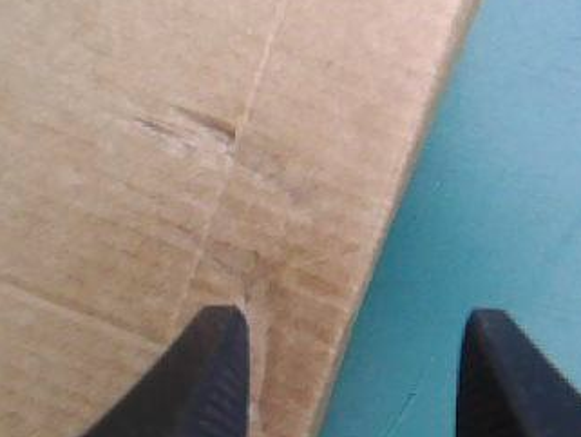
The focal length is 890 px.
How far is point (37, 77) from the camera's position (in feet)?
0.512

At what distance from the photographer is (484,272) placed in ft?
0.890

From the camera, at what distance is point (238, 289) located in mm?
153

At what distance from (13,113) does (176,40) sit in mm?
31

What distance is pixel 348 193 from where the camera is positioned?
0.488 ft

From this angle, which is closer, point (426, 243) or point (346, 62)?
point (346, 62)

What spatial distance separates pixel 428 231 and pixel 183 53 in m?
0.138

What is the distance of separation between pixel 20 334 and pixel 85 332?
1.2 cm

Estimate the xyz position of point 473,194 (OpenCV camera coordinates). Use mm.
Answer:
(55, -7, 269)

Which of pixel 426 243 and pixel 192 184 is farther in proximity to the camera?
pixel 426 243

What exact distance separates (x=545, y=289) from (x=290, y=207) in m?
0.143

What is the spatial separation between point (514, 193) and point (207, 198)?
141mm

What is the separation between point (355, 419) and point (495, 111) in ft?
0.338

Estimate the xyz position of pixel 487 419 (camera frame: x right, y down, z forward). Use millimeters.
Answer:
(22, 23, 102)

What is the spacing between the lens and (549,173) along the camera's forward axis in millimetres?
266

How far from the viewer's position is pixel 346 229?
0.149 metres

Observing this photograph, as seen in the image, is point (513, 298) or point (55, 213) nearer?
point (55, 213)

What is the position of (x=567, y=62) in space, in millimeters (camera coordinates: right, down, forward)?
(83, -46, 261)

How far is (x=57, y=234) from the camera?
158mm

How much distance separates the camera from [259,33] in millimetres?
149

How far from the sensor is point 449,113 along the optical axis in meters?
0.268
